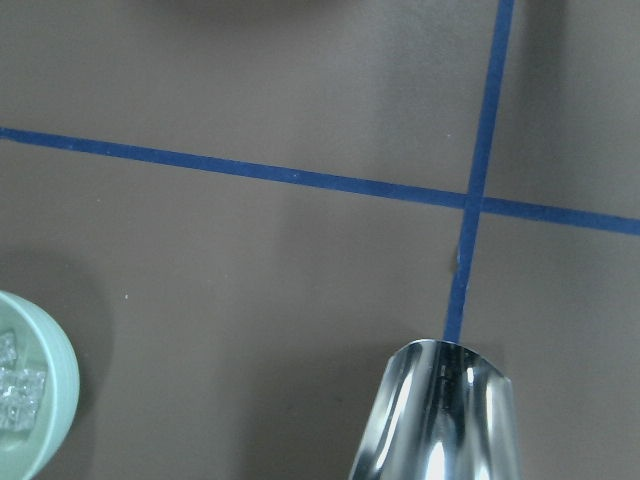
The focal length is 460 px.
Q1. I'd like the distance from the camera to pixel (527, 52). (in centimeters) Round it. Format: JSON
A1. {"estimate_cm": 30}

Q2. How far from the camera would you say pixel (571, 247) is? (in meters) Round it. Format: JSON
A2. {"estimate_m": 0.29}

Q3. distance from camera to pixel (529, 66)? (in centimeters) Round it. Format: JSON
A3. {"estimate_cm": 30}

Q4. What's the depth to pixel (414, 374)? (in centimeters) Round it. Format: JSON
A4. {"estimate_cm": 28}

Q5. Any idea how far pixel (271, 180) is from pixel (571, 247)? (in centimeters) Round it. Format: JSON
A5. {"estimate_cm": 20}

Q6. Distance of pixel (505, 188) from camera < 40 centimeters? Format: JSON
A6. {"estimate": true}

